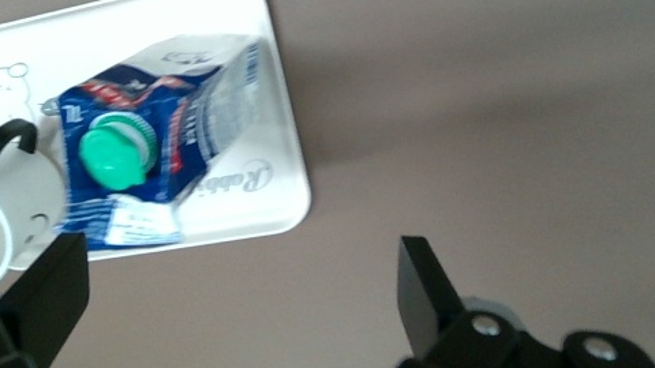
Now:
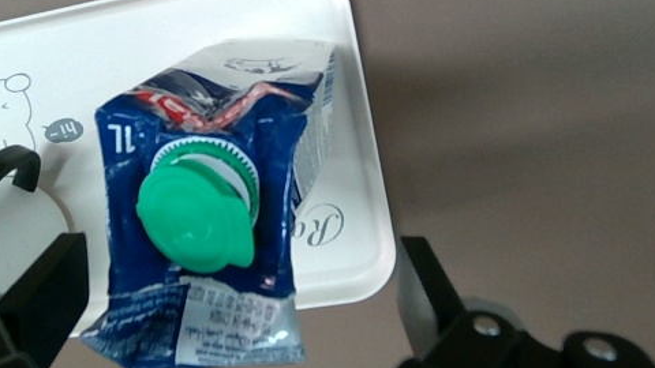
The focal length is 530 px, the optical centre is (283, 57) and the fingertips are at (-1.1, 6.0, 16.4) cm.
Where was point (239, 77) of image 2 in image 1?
[168, 68]
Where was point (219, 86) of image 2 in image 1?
[150, 76]
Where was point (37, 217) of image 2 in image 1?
[37, 172]
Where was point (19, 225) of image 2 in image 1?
[23, 178]
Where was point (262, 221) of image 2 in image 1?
[158, 161]
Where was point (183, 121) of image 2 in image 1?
[111, 103]
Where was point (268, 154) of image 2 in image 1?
[159, 121]
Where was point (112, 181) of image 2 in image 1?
[68, 139]
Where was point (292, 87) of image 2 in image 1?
[188, 78]
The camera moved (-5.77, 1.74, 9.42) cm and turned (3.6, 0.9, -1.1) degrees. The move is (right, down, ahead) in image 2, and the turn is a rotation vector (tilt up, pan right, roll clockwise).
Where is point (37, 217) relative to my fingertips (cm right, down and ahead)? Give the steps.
In image 1: (37, 172)
Lens distortion: small
With the camera's turn undone = (37, 172) rotated by (-3.6, -0.9, 1.1) degrees = (20, 203)
Disparity in x = 20 - 37 = -17 px
Pixels from centre = 20 - 283 = -263 px
Depth = (focal length · move right - pixels from centre · move ahead) / disparity = (530 · (-5.77) - (-263) · 9.42) / (-17) = (-3058.1 - (-2477.46)) / (-17) = -580.64 / (-17) = 34.2 cm
Right of the camera ≈ -16.0 cm
Down from the camera ≈ 10.4 cm
Offset = (right, down, depth) - fingertips = (-16.0, 10.4, 34.2) - (-1.1, 6.0, 16.4) = (-14.9, 4.4, 17.8) cm
Would closing now pinch that exact spot? no
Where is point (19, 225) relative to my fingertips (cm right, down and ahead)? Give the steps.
In image 1: (23, 178)
Lens distortion: small
With the camera's turn undone = (23, 178) rotated by (-3.6, -0.9, 1.1) degrees = (6, 209)
Disparity in y = 209 - 225 = -16 px
Pixels from centre = 209 - 57 = 152 px
Depth = (focal length · move down - pixels from centre · move ahead) / disparity = (530 · 1.74 - 152 · 9.42) / (-16) = (922.2 - 1431.84) / (-16) = -509.64 / (-16) = 31.9 cm
Right of the camera ≈ -16.1 cm
Down from the camera ≈ 10.2 cm
Offset = (right, down, depth) - fingertips = (-16.1, 10.2, 31.9) - (-1.1, 6.0, 16.4) = (-15.0, 4.2, 15.5) cm
Would closing now pinch that exact spot? no
